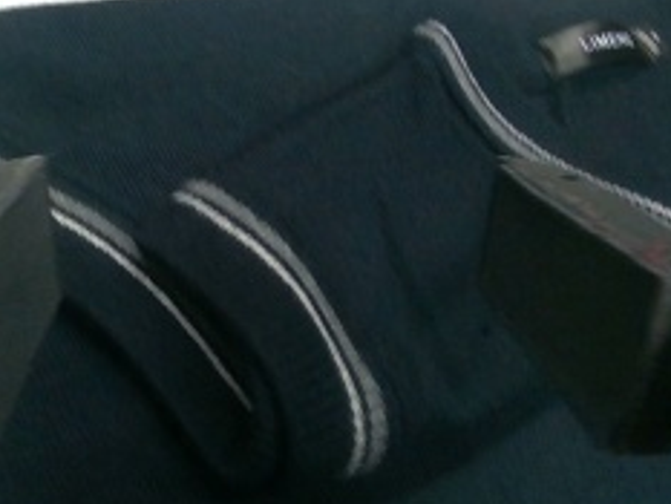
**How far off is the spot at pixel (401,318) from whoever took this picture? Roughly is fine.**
175 millimetres

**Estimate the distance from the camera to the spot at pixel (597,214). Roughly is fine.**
94 millimetres

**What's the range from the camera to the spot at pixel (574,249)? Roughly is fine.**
93 millimetres

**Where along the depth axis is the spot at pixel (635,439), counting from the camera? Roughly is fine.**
85 millimetres

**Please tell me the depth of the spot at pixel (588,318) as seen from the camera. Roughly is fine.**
91 millimetres

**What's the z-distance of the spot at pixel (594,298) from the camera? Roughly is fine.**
90 millimetres

